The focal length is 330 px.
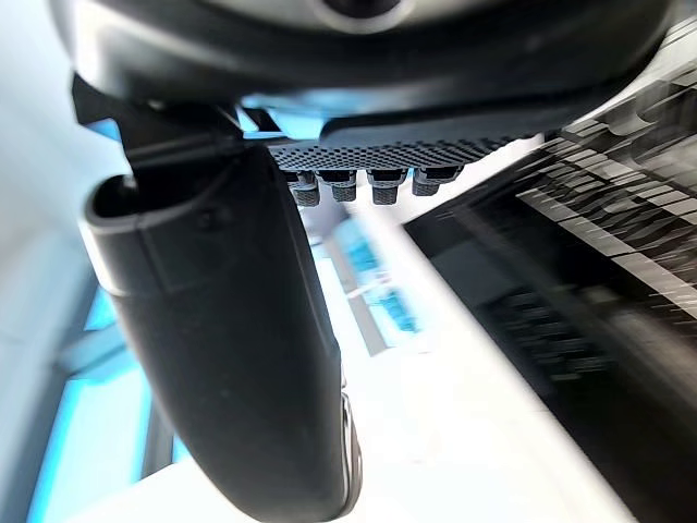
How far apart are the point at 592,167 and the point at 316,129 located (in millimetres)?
634

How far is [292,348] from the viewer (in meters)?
0.06

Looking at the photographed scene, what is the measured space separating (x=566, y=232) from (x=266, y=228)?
0.55 m

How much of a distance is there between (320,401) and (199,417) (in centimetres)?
2.3

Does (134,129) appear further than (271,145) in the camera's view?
No

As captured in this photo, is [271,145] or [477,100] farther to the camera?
[271,145]

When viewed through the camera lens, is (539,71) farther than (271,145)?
No

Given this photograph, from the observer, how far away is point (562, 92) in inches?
1.82

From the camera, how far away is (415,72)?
0.04 m

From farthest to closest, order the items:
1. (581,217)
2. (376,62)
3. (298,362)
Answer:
(581,217) > (298,362) > (376,62)

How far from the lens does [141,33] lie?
0.04m

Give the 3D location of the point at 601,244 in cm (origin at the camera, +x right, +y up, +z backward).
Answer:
(34.3, 3.1, -45.9)

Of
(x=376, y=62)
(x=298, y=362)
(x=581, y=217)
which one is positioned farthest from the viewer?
(x=581, y=217)

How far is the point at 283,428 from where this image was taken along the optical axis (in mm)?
65

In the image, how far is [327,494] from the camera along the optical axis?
79 millimetres

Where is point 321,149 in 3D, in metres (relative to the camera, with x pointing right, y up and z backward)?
(-0.008, 0.027, -0.076)

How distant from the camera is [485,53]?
0.138 ft

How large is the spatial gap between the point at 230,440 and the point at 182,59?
64 millimetres

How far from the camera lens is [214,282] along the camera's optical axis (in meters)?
0.05

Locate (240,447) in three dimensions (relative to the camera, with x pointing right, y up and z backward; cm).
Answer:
(-2.2, -3.5, -6.5)

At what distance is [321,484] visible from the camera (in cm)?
7.6

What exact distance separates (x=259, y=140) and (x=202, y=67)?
0.02 meters
